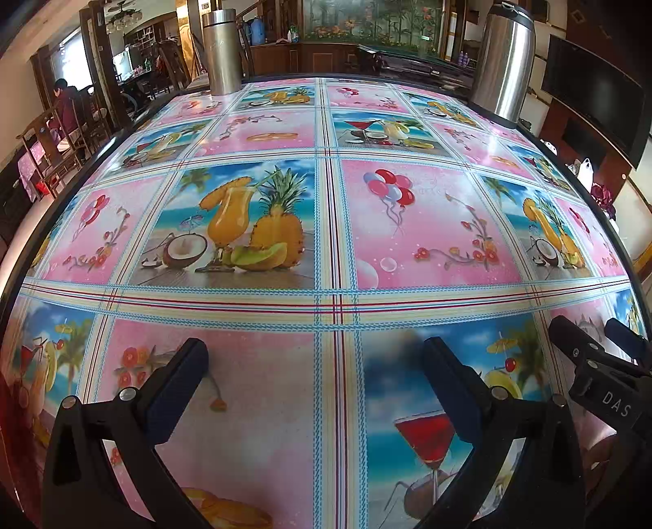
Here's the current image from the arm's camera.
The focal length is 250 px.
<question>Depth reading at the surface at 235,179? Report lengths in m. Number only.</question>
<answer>0.190</answer>
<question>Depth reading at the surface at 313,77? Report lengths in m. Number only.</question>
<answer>0.430</answer>
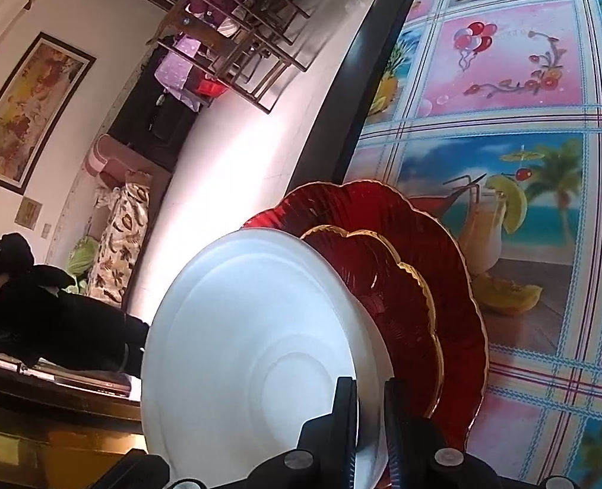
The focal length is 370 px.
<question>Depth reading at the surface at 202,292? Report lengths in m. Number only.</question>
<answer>0.181</answer>
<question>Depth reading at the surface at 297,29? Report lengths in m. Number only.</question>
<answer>2.870</answer>
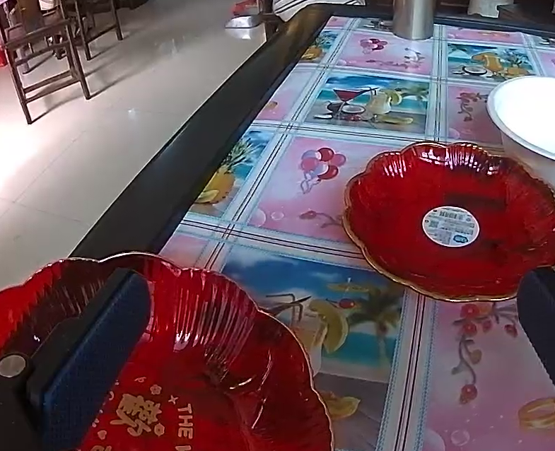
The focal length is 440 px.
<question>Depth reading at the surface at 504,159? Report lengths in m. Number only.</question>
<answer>0.312</answer>
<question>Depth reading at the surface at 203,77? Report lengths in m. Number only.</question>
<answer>2.317</answer>
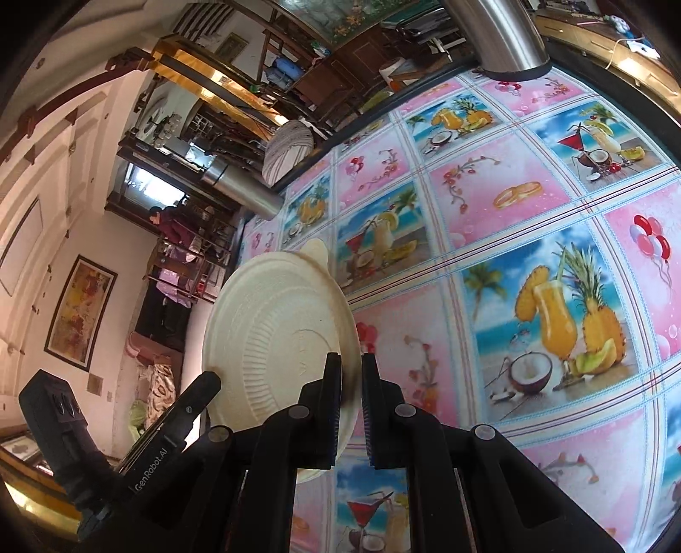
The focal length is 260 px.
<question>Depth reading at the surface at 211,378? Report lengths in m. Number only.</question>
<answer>0.174</answer>
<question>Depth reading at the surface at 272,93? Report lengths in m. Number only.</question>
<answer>1.417</answer>
